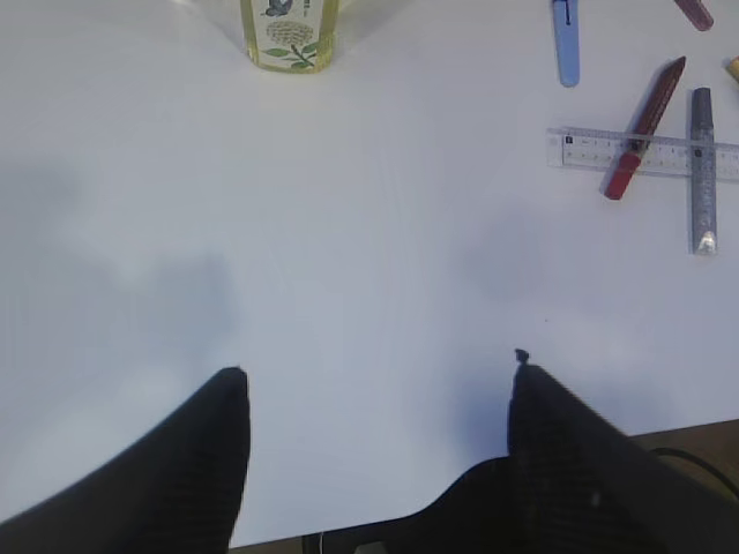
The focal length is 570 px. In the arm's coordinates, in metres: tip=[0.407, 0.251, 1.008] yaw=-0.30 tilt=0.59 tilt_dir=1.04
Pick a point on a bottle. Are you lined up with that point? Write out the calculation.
Bottle: at (289, 34)
Going straight down, the gripper lands at: (316, 387)
Error right in the picture ≈ -0.025 m
Error up in the picture ≈ 0.215 m
Picture right, in the arm's axes = (cos(yaw), sin(yaw)) = (cos(-0.30), sin(-0.30)) = (0.955, -0.296)
Picture up, in the arm's axes = (-sin(yaw), cos(yaw)) = (0.296, 0.955)
Move = error right * picture right + error up * picture up = -0.025 * (0.955, -0.296) + 0.215 * (0.296, 0.955) = (0.040, 0.213) m
New position = tip + move = (0.407, 0.251) + (0.040, 0.213) = (0.447, 0.464) m
Length of the move = sqrt(0.040^2 + 0.213^2) = 0.217 m
Lined up (within 0.02 m)? 0.217 >= 0.02, so no
